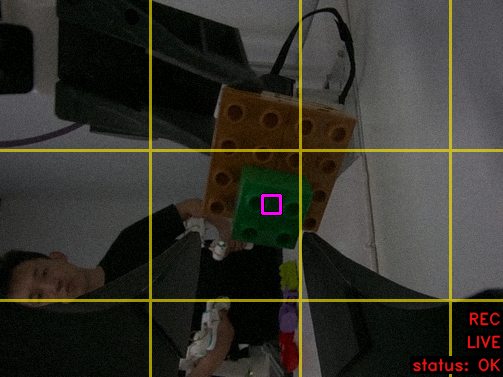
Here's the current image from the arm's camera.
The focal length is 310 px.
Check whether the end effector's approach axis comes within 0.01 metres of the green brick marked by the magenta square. No.
